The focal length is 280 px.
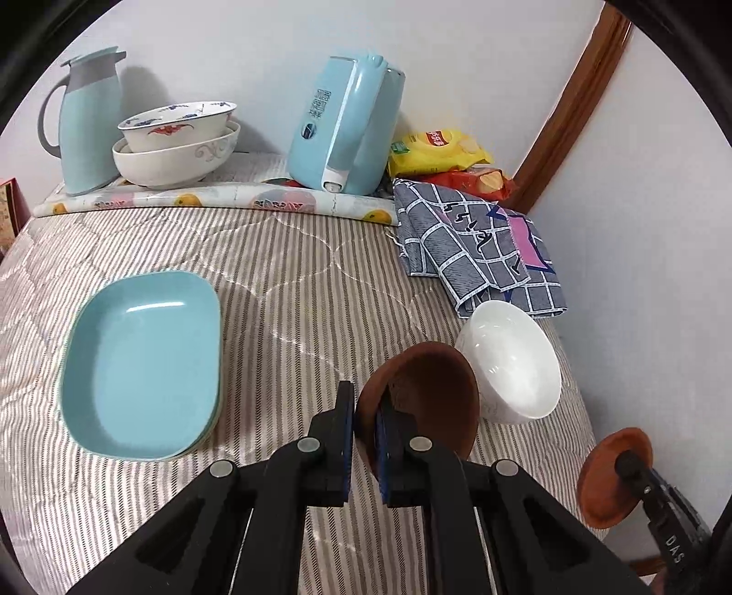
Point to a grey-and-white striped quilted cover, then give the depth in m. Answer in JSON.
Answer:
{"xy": [284, 275], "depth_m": 0.272}

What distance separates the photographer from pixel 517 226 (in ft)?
1.215

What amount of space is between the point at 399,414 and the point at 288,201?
296 mm

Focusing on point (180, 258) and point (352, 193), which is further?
point (352, 193)

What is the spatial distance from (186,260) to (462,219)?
13.29 inches

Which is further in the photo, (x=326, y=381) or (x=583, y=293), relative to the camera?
(x=583, y=293)

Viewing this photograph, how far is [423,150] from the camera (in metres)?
0.384

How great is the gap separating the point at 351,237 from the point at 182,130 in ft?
0.843

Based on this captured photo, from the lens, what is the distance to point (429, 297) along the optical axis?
31.5 centimetres

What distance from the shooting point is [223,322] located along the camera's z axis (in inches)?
8.74

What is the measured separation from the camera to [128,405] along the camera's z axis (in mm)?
151

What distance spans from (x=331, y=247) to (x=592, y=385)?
52.0 cm

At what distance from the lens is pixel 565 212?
0.449 meters

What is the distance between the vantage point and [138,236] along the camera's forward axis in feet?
0.790

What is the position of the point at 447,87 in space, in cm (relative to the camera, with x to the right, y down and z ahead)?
(15.4, -41.5, 36.2)

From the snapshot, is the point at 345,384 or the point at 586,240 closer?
the point at 345,384

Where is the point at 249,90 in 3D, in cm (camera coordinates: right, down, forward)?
(-18.5, -37.4, 32.0)

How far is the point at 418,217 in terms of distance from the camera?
305 mm
